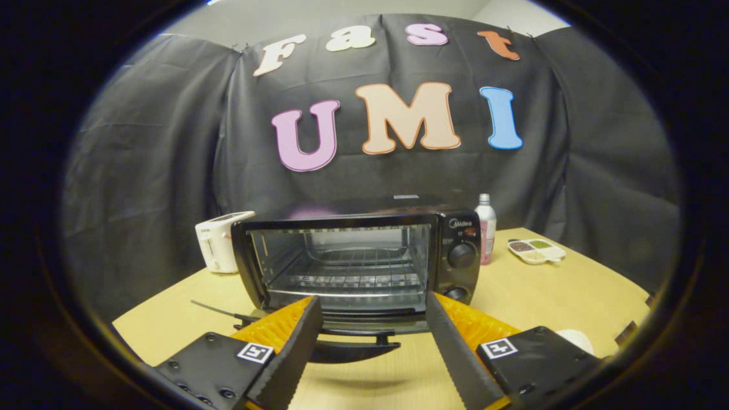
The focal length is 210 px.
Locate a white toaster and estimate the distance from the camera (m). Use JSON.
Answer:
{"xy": [220, 241], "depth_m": 0.442}

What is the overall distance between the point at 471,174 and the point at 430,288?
608 mm

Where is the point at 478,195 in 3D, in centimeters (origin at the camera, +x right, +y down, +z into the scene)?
(42.7, -4.5, 71.5)

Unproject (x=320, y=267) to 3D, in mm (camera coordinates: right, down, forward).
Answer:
(-95, 150, 423)

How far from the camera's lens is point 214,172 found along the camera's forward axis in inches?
31.78

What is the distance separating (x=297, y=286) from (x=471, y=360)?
35.1cm

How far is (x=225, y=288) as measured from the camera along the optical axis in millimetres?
391

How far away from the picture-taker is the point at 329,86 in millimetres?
711

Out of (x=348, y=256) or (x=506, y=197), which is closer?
(x=348, y=256)

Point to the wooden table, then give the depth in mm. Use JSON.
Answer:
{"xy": [539, 293], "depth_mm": 277}

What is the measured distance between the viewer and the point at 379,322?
26.8cm

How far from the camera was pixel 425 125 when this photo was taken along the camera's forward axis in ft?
2.26

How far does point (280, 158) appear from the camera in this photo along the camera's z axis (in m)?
0.79

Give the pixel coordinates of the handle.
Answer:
[353, 350]

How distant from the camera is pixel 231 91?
77.0 cm

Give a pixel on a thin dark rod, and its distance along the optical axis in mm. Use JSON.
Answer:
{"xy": [217, 310], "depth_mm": 300}

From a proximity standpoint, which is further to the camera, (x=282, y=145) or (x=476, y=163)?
(x=282, y=145)

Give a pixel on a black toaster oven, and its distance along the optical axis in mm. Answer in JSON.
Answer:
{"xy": [359, 254], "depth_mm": 465}

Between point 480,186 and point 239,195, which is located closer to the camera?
point 480,186

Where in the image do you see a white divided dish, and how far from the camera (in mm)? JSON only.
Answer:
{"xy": [536, 251], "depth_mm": 429}

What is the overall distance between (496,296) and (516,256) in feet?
0.73

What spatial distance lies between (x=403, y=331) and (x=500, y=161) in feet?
2.50

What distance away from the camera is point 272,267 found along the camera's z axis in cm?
31.2
